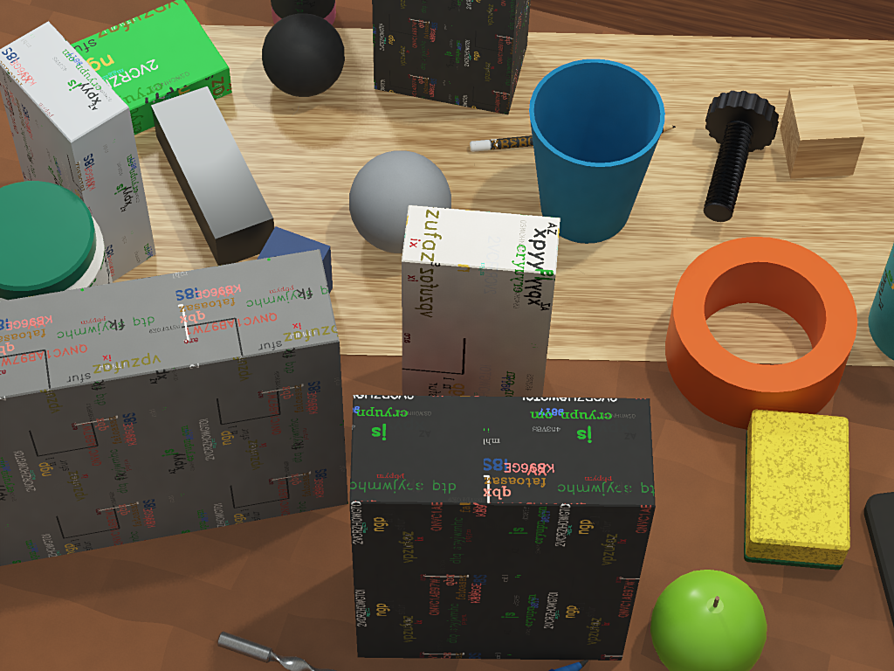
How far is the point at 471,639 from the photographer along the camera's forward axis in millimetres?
1200

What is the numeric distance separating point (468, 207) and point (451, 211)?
0.209 m

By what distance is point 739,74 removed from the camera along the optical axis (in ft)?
4.781

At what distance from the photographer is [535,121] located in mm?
1304

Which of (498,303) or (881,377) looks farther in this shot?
(881,377)

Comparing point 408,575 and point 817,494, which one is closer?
point 408,575

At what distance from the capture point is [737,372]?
4.178ft

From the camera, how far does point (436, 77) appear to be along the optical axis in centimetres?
141.8

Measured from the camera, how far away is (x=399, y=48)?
1.401 m

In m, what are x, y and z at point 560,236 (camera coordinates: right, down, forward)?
(0.076, -0.066, 1.382)

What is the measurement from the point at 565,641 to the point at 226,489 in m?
0.217

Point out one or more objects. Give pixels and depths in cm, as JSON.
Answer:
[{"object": "box", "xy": [498, 525], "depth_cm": 107.5}, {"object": "ball", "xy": [393, 194], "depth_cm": 132.1}]

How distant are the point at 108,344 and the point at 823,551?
1.448 feet

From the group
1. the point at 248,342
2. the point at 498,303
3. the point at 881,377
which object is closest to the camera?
the point at 248,342

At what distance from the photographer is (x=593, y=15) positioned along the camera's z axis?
2.364 m

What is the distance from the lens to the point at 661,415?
1.313 m

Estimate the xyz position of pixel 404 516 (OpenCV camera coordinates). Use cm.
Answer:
(-2.2, 9.3, 106.8)

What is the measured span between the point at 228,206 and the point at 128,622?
28.2 cm
